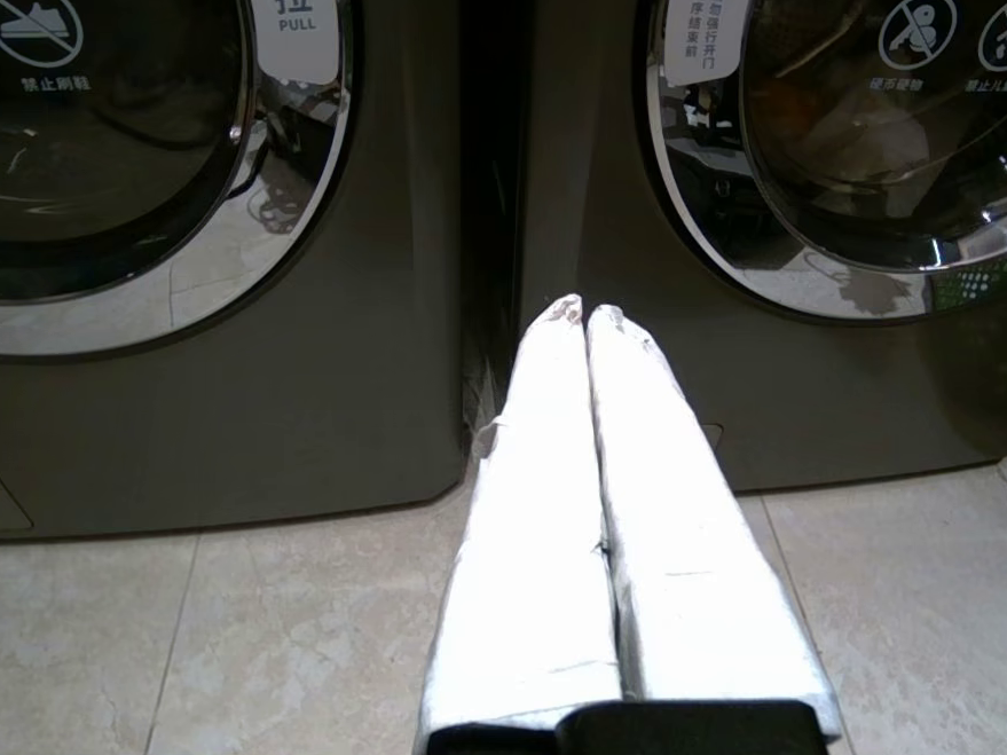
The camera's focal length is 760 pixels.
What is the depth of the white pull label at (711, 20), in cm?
53.9
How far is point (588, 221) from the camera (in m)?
0.62
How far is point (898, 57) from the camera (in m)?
0.55
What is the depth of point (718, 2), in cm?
50.3
